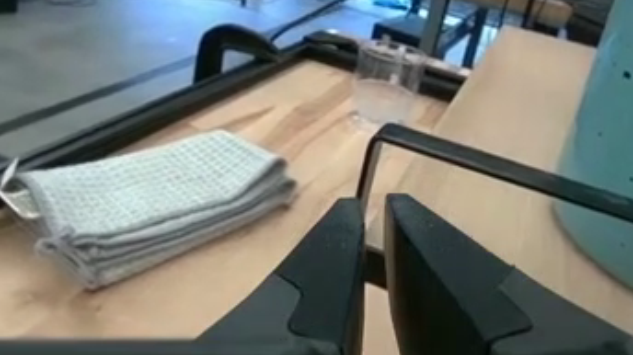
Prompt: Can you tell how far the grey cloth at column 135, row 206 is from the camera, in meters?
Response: about 0.384 m

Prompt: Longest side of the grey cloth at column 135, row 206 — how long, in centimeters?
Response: about 17.7 cm

